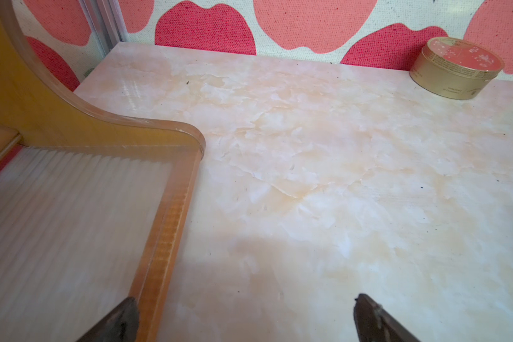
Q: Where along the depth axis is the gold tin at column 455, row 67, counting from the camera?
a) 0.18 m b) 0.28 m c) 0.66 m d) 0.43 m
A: b
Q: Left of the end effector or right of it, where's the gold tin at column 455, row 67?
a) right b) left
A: a
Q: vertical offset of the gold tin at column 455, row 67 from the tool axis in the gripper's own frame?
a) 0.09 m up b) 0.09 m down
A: a
